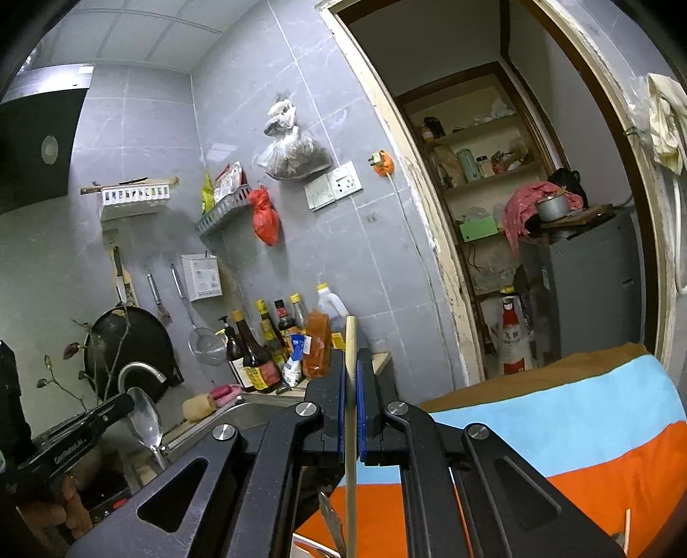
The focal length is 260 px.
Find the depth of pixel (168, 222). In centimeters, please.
77.8 cm.
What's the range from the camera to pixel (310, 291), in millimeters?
I'd say 834 mm.
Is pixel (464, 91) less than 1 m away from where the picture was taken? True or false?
false
